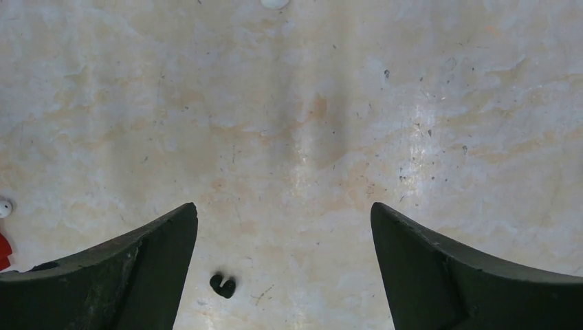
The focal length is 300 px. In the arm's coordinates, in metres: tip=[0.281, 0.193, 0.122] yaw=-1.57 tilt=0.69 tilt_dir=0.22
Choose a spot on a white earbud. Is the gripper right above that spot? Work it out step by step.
White earbud: pixel (5, 204)
Spot straight below the gripper: (308, 166)
Offset right in the picture ≈ -0.317 m
Offset up in the picture ≈ -0.053 m
Picture right, in the arm's axes = (cos(yaw), sin(yaw)) = (cos(-1.57), sin(-1.57)) = (0.001, -1.000)
Picture up, in the arm's axes = (-sin(yaw), cos(yaw)) = (1.000, 0.001)
Move = offset right * picture right + offset up * picture up = -0.317 * (0.001, -1.000) + (-0.053) * (1.000, 0.001) = (-0.053, 0.317) m
Goal = tip + move = (0.281, 0.193) + (-0.053, 0.317) = (0.228, 0.510) m
Length of the move = sqrt((-0.053)^2 + 0.317^2) = 0.321 m
Lined up (within 0.02 m)? 0.321 >= 0.02, so no
